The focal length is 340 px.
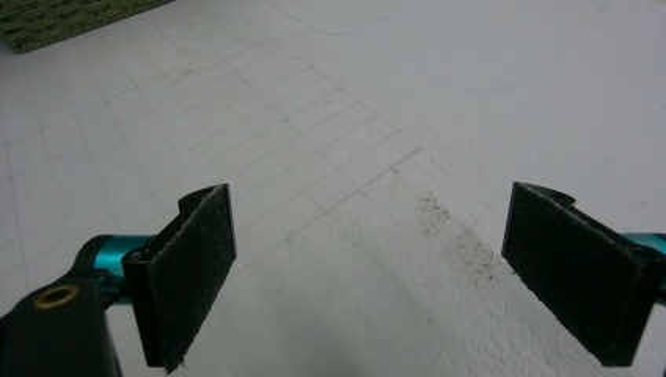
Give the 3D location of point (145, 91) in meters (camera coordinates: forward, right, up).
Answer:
(0.268, -0.148, 0.076)

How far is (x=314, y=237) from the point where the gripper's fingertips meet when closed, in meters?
0.068

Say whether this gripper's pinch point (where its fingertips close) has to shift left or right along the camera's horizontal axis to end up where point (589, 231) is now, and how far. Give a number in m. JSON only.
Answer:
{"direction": "right", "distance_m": 0.042}

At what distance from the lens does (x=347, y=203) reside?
186 mm

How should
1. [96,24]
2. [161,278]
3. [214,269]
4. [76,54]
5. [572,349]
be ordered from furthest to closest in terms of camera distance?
[96,24] > [76,54] > [572,349] > [214,269] > [161,278]

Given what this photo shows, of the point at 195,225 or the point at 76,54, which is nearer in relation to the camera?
the point at 195,225

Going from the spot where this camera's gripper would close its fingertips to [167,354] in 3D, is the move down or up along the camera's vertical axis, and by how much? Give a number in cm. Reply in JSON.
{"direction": "down", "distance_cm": 2.6}

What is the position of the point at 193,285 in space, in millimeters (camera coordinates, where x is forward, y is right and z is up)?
(75, -30, -21)

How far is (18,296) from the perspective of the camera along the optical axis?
0.170m

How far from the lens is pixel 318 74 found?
0.260 meters

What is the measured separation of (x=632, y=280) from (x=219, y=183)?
0.188 metres

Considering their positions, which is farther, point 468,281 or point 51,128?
point 51,128

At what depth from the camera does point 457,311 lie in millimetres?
147

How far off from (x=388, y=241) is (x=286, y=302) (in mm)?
57

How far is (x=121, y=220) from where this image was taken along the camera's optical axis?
0.193 metres

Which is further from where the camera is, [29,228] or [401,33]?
[401,33]

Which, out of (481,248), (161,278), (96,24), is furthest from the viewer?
(96,24)

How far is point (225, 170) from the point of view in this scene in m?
0.208

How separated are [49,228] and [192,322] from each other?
7.03 inches

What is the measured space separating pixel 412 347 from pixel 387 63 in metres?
0.201

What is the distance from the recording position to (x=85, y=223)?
19.4cm

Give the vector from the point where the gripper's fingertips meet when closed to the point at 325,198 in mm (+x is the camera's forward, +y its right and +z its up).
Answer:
(77, -12, 1)

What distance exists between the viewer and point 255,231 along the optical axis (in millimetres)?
180

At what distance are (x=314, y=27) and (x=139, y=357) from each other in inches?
10.84

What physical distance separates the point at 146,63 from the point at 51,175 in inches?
4.90

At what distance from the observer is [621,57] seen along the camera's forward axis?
0.784 ft

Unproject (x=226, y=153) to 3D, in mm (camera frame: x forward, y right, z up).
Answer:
(218, -67, 22)
